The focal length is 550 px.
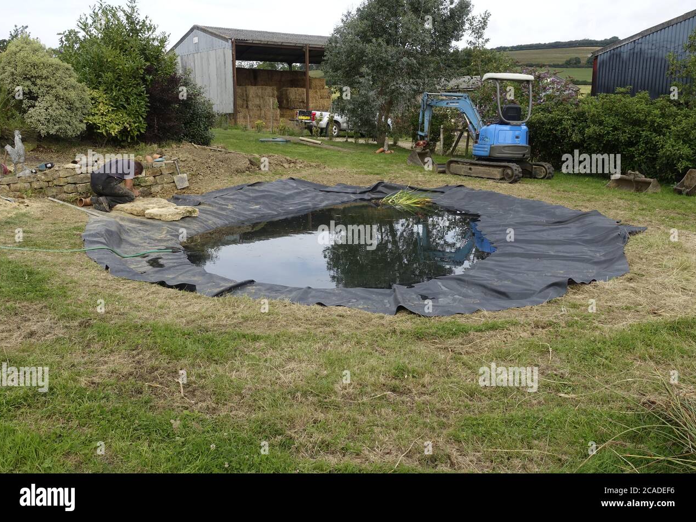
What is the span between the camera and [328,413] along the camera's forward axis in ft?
12.2

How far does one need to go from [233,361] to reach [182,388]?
1.69ft

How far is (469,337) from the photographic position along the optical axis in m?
4.98

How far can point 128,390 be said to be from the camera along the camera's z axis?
3947 millimetres

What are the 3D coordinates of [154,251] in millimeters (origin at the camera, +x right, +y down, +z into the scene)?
(-2735, -127, 7805)

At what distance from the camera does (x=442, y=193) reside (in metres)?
12.5

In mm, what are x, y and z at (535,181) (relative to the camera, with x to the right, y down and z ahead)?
(4654, -1988, 13757)

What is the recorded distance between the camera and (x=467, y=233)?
9714 mm

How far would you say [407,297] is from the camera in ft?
19.4

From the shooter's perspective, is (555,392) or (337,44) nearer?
(555,392)

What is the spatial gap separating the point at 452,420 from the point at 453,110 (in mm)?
16035

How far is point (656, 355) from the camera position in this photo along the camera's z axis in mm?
4562

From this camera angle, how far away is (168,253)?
25.8 feet

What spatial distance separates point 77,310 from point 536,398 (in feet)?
13.5

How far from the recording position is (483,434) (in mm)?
3503

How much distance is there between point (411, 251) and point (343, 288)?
226cm

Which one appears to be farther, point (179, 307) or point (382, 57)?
point (382, 57)

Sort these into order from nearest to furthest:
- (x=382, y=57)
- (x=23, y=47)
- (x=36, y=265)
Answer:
1. (x=36, y=265)
2. (x=23, y=47)
3. (x=382, y=57)

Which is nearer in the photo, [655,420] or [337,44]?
[655,420]

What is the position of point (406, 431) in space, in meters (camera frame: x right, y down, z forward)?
(0.37, 1.08, 3.53)

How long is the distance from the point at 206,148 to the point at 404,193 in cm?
564

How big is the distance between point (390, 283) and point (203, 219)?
14.8 ft

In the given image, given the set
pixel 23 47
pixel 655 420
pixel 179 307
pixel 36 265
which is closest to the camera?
pixel 655 420
